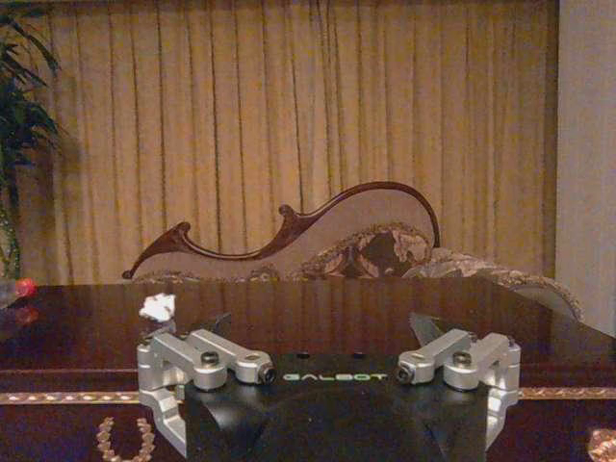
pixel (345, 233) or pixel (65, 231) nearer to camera pixel (345, 233)
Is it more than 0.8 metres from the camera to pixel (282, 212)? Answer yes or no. yes
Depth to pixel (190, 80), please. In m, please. 2.48
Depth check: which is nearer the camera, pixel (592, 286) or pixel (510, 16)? pixel (592, 286)
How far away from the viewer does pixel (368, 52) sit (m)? 2.47
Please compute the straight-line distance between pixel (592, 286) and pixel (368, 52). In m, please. 1.87
